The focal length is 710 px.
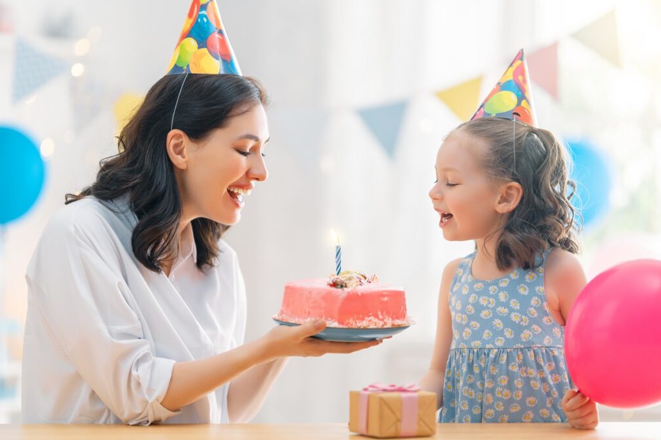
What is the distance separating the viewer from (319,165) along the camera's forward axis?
125 inches

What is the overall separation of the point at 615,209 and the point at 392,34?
1.20 m

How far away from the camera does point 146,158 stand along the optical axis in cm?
165

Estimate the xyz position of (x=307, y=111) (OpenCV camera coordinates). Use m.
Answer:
(-0.10, -0.47, 3.10)

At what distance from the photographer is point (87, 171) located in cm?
310

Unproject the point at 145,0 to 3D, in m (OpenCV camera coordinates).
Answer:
(-0.84, -0.99, 3.20)

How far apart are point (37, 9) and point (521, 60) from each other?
7.26 feet

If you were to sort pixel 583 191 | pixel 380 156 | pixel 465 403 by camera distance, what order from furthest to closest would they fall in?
pixel 380 156
pixel 583 191
pixel 465 403

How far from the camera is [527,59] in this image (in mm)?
2793

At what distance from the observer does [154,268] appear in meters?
1.50

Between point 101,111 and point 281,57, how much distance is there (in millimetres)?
838

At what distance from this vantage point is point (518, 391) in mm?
1481

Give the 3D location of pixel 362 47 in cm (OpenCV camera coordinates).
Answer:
(14, -77, 315)

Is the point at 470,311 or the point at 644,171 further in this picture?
the point at 644,171

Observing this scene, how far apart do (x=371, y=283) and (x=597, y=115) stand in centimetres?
188

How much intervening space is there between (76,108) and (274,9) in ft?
3.26

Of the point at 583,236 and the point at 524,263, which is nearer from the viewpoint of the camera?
the point at 524,263

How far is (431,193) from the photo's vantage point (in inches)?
62.6

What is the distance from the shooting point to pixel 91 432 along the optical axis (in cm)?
120

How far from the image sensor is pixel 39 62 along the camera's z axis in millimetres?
2908

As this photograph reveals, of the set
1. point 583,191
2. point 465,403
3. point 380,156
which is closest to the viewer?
point 465,403

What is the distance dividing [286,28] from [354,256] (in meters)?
1.09

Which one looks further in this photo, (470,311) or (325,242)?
(325,242)
